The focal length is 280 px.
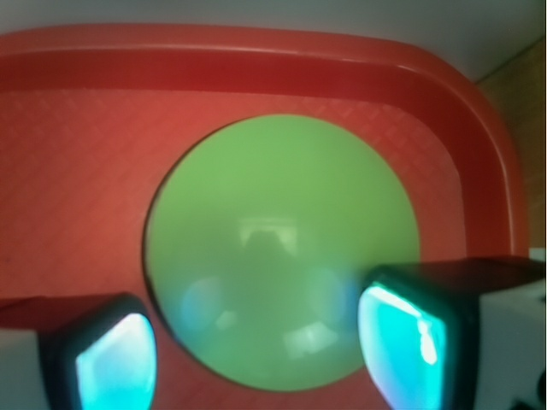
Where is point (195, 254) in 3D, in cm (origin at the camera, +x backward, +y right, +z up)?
(-6.6, -1.5, -1.1)

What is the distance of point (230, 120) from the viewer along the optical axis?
0.350 feet

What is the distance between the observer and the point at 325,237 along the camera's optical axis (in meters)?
0.069

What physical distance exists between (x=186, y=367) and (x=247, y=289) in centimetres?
5.1

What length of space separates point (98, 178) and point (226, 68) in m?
0.060

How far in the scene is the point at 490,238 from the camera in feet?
0.334

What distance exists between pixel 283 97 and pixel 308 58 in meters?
0.018

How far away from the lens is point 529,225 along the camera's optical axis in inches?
3.81

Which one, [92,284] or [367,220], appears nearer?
[367,220]

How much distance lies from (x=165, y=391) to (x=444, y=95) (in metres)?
0.147

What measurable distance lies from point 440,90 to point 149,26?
108mm

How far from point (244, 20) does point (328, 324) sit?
99 mm

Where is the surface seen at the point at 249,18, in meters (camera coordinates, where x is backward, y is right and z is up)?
(-0.093, -0.003, 0.065)

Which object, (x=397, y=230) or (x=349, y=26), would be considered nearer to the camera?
(x=397, y=230)

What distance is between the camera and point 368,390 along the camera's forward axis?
100mm

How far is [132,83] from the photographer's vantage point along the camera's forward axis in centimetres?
10.2

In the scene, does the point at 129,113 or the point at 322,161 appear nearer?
the point at 322,161

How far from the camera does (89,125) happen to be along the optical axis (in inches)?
3.96

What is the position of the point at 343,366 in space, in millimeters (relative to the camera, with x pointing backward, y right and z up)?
(-66, 20, -38)

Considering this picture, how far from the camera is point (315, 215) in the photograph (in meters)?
0.070

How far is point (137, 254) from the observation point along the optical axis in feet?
0.319
